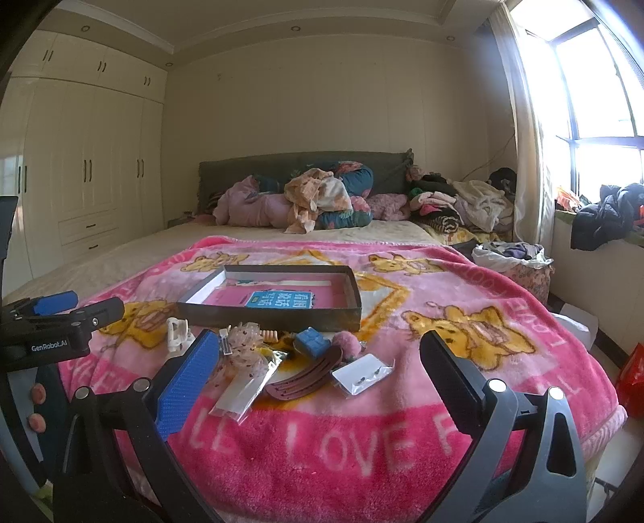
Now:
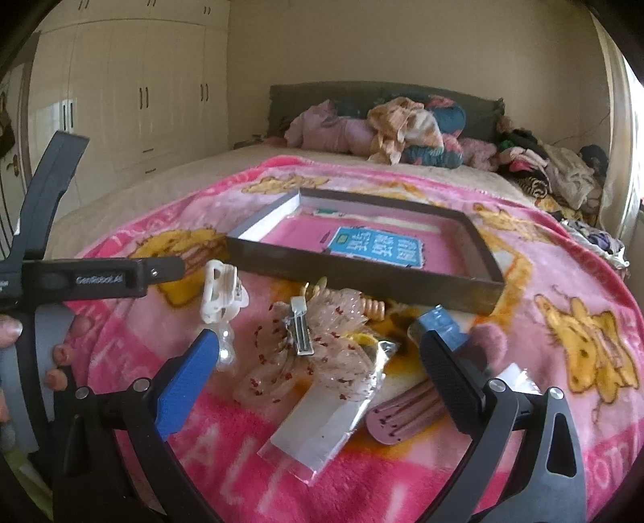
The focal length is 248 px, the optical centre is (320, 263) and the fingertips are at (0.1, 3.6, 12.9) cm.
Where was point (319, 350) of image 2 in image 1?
[235, 352]
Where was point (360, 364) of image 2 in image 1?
[256, 356]
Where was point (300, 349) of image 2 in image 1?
[225, 352]
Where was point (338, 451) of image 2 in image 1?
[251, 403]
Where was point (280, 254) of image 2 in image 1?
[214, 312]
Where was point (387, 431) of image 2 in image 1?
[280, 393]
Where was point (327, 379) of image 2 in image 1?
[240, 366]
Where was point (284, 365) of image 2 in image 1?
[218, 363]
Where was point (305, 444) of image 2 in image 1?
[233, 402]
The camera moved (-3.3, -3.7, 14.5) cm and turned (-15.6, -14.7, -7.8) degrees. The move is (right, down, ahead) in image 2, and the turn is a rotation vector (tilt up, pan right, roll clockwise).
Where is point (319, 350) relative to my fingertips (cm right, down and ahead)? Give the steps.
In image 1: (235, 352)
Lens distortion: too large to triangulate
Depth by eye ≈ 14.5 cm
Right of the camera ≈ -0.1 cm
Down from the camera ≈ 5.3 cm
Offset = (right, down, depth) - fingertips = (-0.1, 5.3, 14.5) - (0.1, 3.6, 12.9) = (-0.2, 1.7, 1.6) cm
Between the fingers? no
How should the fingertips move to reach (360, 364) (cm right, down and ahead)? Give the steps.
In image 1: (256, 356)
Lens distortion: small
With the camera's turn undone = (256, 356) rotated by (15.6, 14.7, 7.8) degrees = (316, 278)
Shift in y = 278 - 364 = -86 px
Pixels from centre = 278 - 263 = 15 px
Depth = (focal length * move down - pixels from centre * move ahead) / shift = (248 * (-3.7) - 15 * 14.5) / (-86) = (-917.6 - 217.5) / (-86) = -1135.1 / (-86) = 13.2 cm
Right of the camera ≈ 2.3 cm
Down from the camera ≈ 5.8 cm
Offset = (right, down, depth) - fingertips = (2.3, 5.8, 13.2) - (0.1, 3.6, 12.9) = (2.2, 2.2, 0.3) cm
Between the fingers? no
